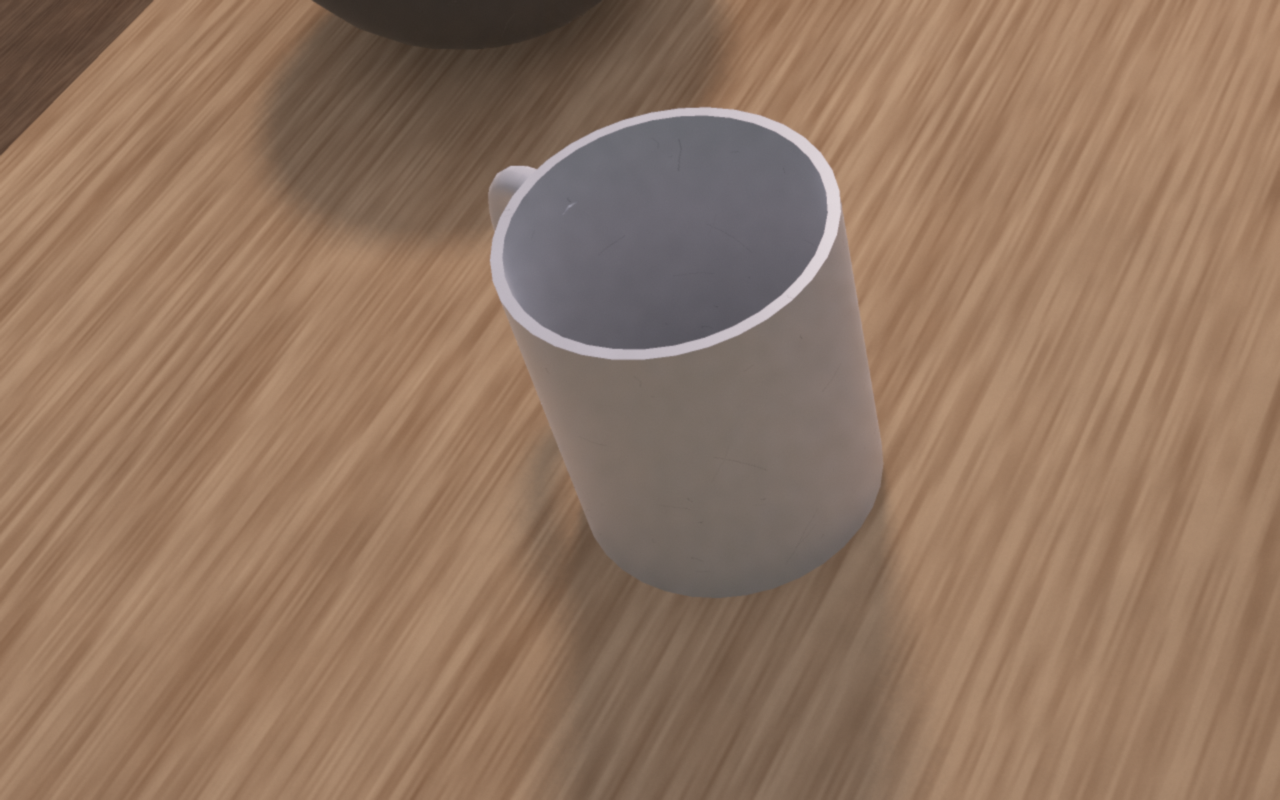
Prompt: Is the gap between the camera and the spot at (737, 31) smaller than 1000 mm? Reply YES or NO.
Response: YES.

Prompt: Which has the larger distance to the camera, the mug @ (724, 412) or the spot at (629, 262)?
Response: The spot at (629, 262).

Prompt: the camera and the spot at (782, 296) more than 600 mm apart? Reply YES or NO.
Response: NO.

